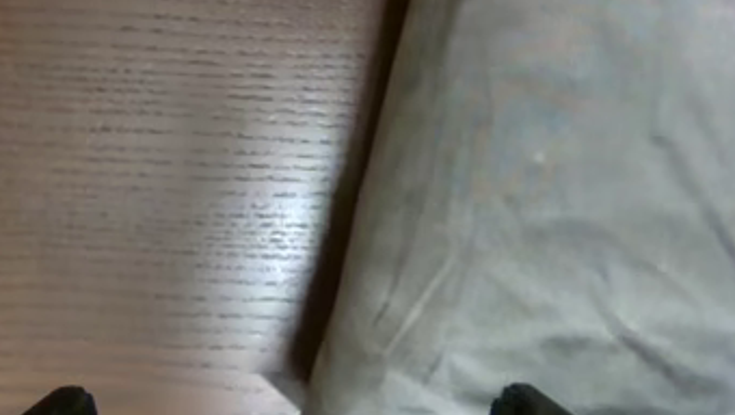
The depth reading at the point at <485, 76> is 200 millimetres.
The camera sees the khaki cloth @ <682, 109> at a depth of 214 millimetres.
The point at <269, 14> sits 183 millimetres from the camera.
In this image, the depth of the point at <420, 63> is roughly 195 millimetres.
